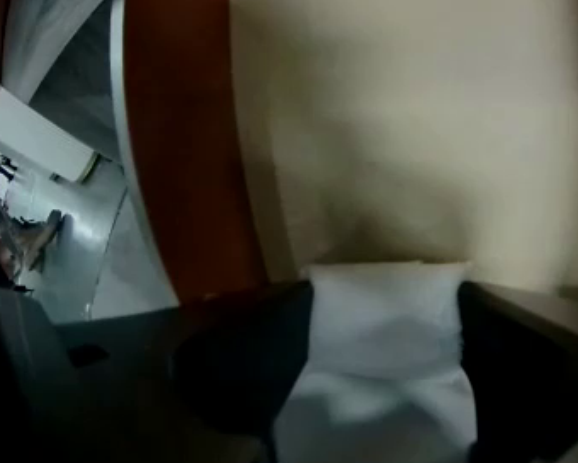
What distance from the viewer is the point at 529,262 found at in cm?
8.3

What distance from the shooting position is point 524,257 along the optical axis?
0.273ft

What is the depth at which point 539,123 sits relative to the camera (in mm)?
57

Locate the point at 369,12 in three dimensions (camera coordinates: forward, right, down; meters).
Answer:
(0.072, 0.026, -0.084)

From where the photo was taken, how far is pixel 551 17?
36 millimetres

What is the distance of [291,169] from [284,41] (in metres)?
0.060

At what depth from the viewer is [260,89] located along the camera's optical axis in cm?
11.3

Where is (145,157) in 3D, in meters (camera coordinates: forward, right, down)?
(0.106, -0.061, -0.027)

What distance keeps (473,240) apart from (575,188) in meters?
0.050

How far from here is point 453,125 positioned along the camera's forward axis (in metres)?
0.076

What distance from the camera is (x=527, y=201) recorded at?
0.239ft

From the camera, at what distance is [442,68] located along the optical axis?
6.8cm

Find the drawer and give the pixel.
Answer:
(179, 120)

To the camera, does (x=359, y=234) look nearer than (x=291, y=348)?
No

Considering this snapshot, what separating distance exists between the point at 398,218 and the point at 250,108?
0.291ft

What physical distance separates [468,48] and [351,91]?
0.166ft

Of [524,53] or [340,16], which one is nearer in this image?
[524,53]

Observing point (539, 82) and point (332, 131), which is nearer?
point (539, 82)
